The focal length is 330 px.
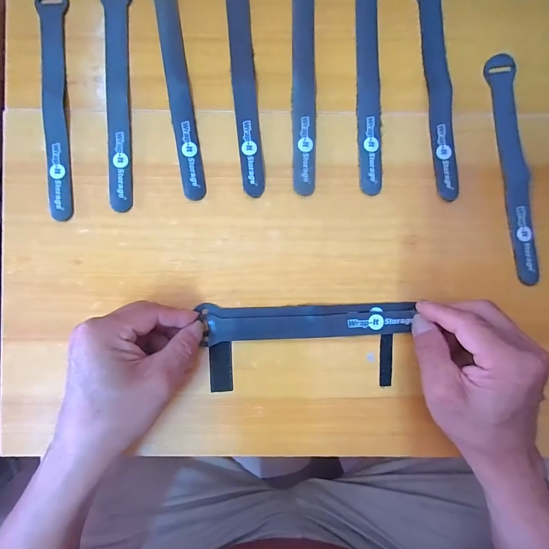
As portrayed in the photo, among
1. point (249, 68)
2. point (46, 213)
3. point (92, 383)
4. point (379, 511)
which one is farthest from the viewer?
point (379, 511)

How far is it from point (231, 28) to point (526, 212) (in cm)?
30.2

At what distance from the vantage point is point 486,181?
1.003 ft

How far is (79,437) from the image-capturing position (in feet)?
0.628

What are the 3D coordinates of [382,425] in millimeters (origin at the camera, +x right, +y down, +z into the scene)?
(94, 135, 278)

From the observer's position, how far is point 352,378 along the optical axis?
0.914 ft

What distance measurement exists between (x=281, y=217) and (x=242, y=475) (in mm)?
303

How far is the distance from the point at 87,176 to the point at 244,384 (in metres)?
0.226

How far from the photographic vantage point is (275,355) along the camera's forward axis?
277 mm

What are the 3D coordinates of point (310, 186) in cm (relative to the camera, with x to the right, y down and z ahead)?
(3.0, -7.3, 29.6)

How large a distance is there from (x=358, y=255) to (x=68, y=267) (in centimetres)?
25.3

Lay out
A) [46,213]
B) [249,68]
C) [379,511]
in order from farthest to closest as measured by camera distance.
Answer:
[379,511]
[249,68]
[46,213]

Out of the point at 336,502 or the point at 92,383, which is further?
the point at 336,502

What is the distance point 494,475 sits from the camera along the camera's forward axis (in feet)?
0.755

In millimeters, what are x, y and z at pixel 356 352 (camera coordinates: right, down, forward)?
(70, 70, 281)

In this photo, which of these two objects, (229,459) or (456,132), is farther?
(229,459)

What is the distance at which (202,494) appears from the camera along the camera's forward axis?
1.111ft

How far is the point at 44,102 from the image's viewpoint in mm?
293

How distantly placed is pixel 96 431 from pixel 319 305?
19.2 centimetres

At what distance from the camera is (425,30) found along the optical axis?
12.74 inches

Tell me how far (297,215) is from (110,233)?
0.163m

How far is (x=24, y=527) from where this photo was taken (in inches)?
7.35
